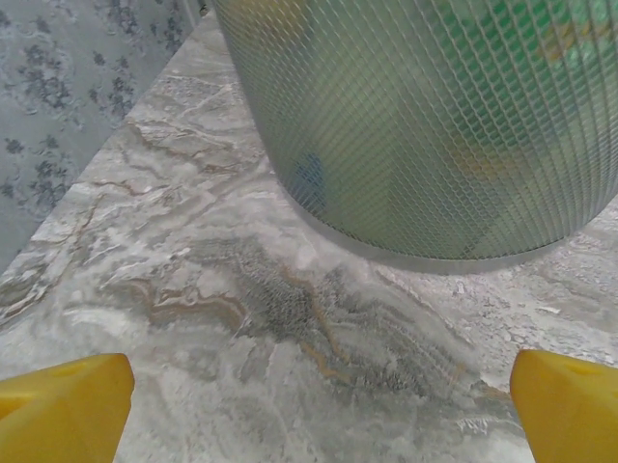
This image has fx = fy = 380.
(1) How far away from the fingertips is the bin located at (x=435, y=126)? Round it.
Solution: About 8 centimeters straight-line.
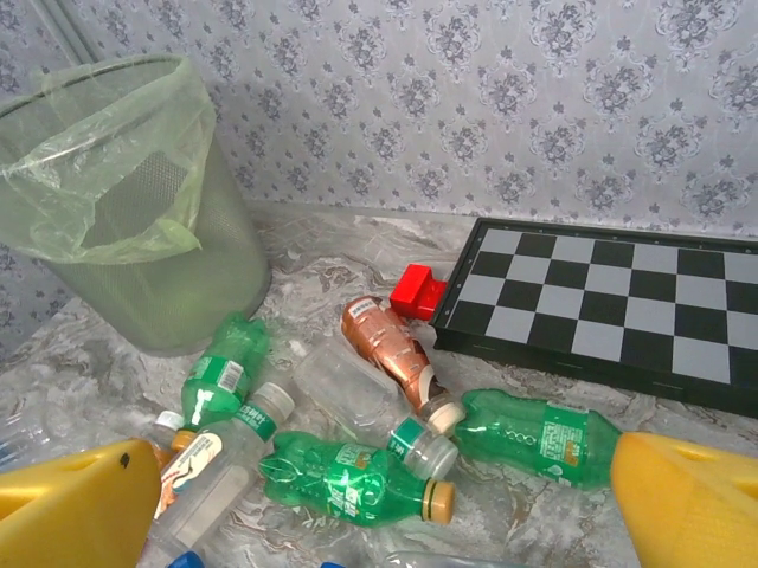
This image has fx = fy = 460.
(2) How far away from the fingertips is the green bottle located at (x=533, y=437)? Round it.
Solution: About 29 centimeters straight-line.
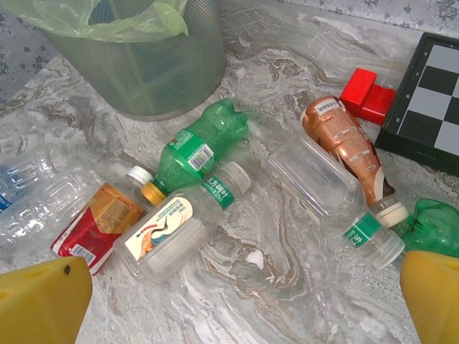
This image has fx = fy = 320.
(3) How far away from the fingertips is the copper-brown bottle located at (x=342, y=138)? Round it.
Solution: About 29 centimeters straight-line.
